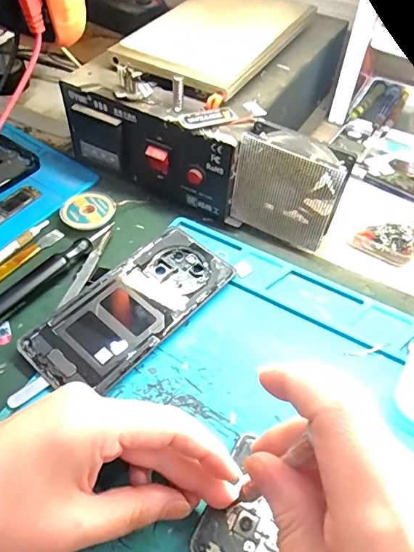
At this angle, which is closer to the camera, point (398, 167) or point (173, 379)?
point (173, 379)

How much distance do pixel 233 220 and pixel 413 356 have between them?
6.85 inches

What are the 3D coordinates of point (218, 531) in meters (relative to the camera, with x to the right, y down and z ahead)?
(0.006, 0.134, 0.233)

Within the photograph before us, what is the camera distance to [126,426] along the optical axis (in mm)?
196

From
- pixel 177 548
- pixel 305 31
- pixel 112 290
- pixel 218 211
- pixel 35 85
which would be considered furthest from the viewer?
pixel 35 85

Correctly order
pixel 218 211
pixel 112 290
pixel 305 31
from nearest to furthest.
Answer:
pixel 112 290, pixel 218 211, pixel 305 31

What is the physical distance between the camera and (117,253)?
14.40 inches

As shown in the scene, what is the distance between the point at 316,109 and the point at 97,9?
282mm

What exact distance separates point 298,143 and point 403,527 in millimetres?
260

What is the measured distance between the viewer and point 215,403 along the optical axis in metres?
0.285

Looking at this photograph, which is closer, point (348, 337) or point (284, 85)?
point (348, 337)

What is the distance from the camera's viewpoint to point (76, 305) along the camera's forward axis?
12.63 inches

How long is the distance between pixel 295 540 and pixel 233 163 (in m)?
0.257

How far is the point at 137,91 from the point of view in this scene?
34.5 cm

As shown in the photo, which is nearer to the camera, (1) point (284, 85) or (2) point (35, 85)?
(1) point (284, 85)

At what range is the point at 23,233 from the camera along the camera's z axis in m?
0.365

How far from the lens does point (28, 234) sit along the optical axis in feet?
1.201

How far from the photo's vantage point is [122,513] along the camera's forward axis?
8.06 inches

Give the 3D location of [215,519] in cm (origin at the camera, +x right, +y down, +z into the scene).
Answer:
(0.4, 13.0, 23.6)

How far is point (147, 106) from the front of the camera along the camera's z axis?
0.345m

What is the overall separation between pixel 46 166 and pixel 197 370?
25.9cm

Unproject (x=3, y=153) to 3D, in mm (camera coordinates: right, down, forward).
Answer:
(-196, -118, 427)

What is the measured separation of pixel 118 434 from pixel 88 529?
1.72 inches
